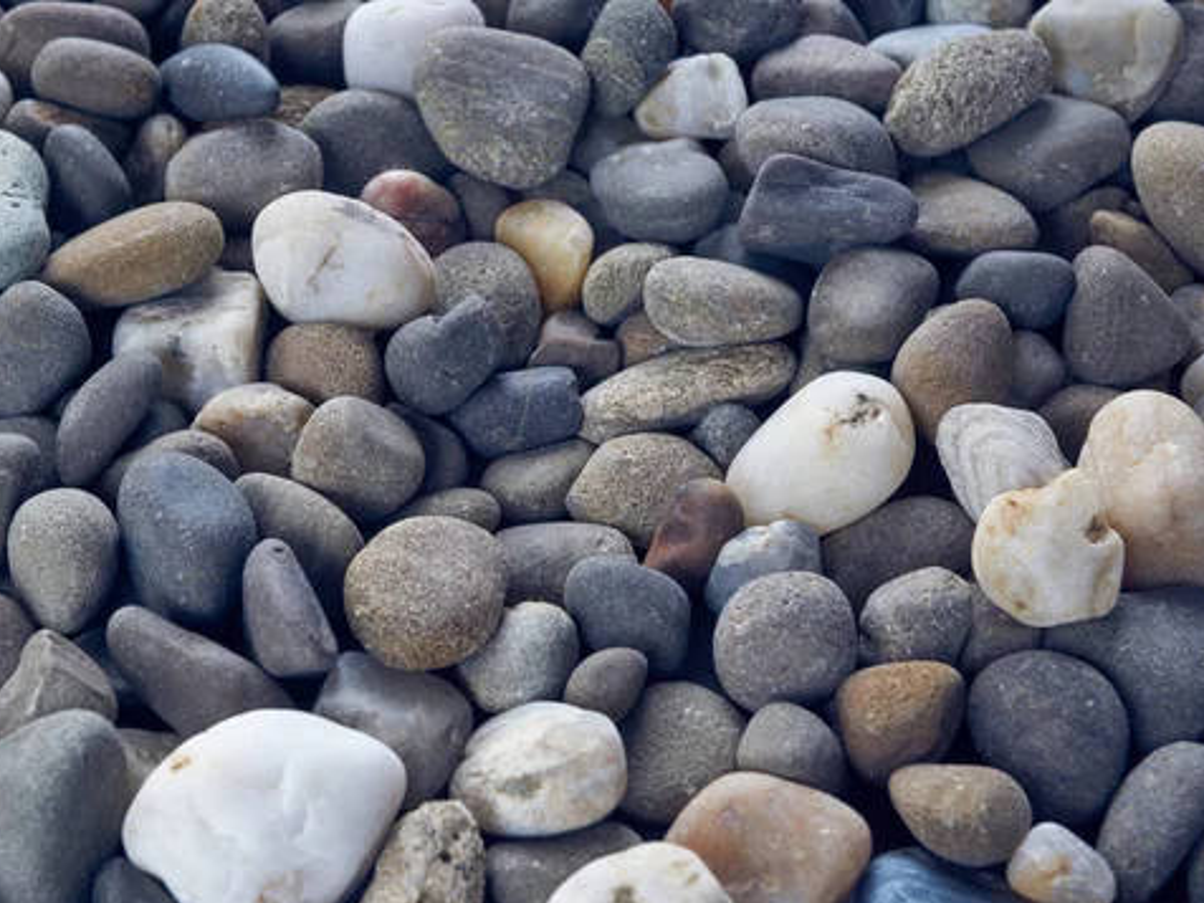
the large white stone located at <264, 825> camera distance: 47.6 cm
